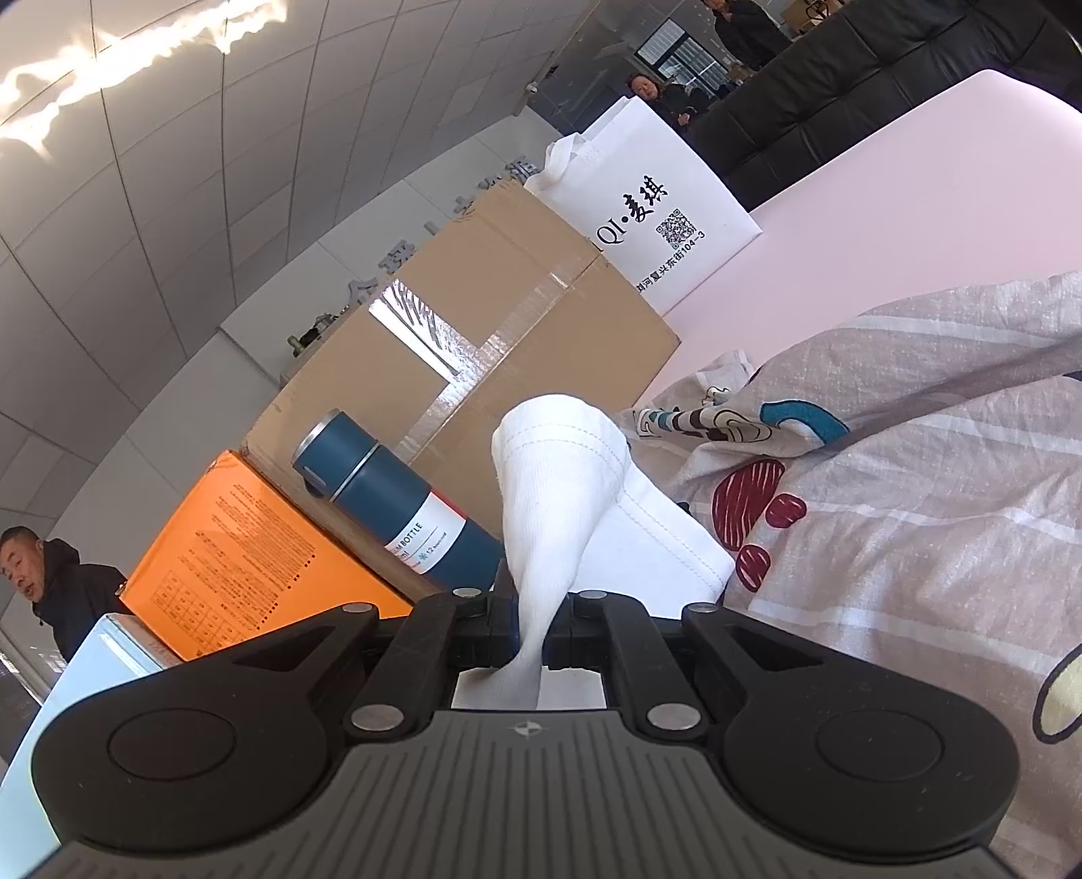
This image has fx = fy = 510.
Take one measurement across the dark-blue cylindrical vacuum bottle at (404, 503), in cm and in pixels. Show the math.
True size ~ 6.2 cm
Edges: (377, 537), (423, 480)
Apparent size = sqrt((423 - 377)**2 + (537 - 480)**2) = 73 px
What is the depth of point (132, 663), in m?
0.32
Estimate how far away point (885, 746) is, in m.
0.04
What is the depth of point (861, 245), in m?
0.35
